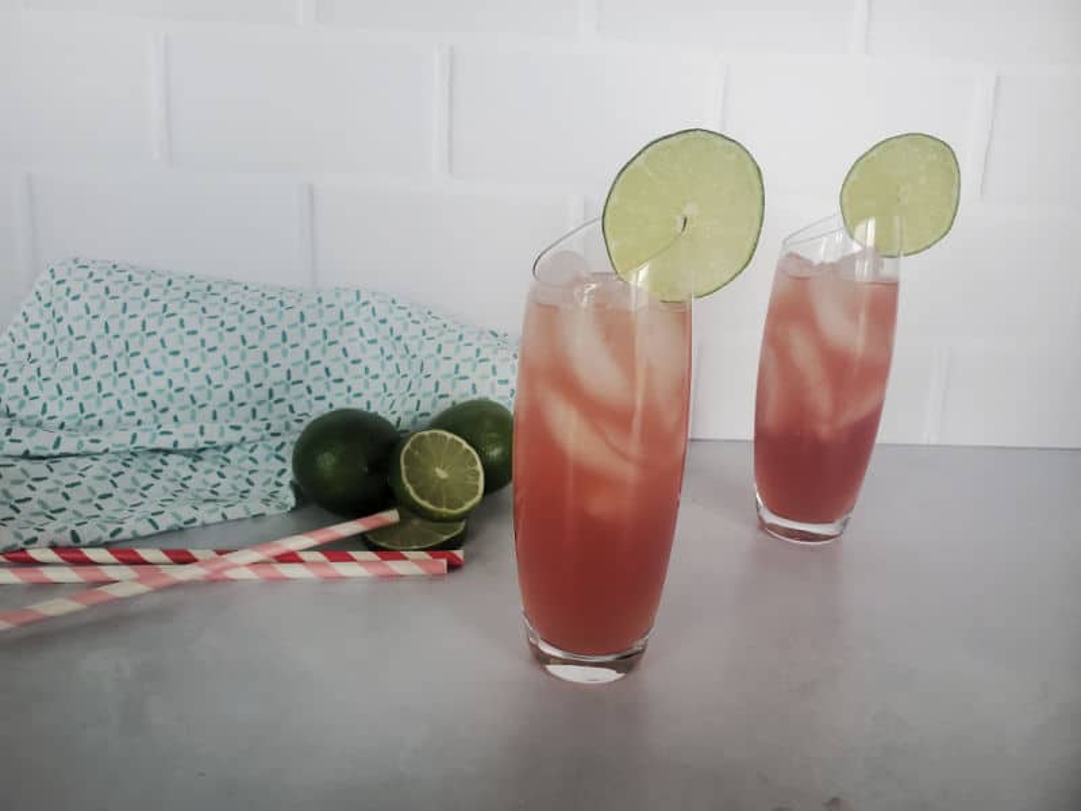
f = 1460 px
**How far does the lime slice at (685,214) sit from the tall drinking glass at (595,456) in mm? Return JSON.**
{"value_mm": 87}

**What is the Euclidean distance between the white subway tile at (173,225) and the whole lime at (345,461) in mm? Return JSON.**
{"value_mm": 228}

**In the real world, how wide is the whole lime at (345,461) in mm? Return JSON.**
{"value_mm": 45}

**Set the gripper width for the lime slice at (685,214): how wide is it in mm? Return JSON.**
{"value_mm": 53}

